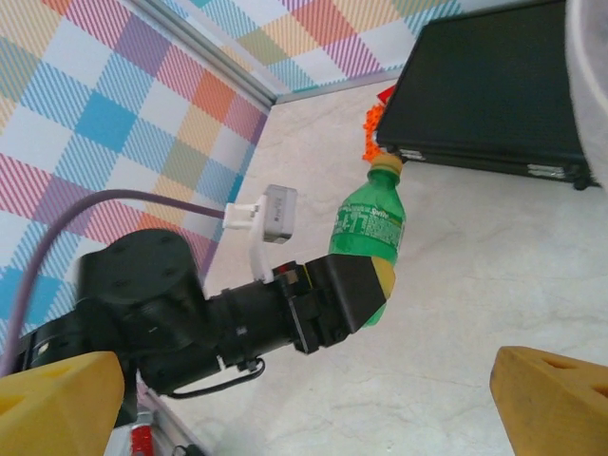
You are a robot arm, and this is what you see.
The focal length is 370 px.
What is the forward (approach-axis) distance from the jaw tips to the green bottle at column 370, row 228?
0.211 m
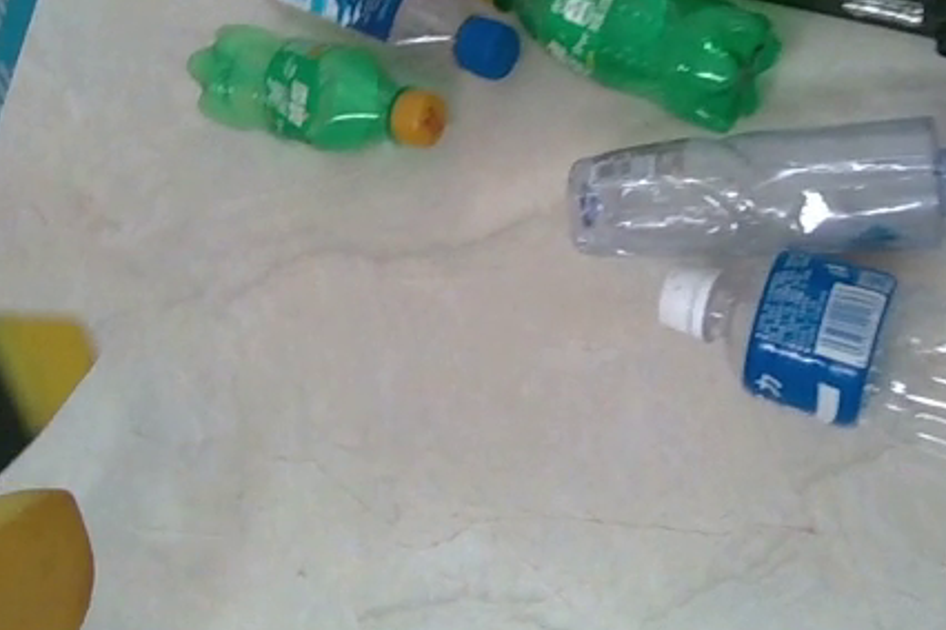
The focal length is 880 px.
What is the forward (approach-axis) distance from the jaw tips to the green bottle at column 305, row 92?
0.376 m
